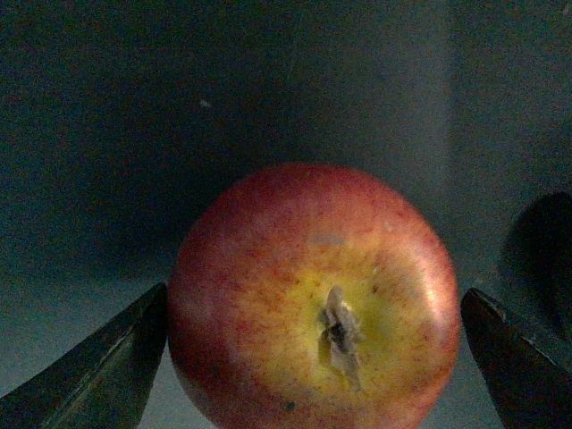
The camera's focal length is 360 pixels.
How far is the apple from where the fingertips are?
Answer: 29 mm.
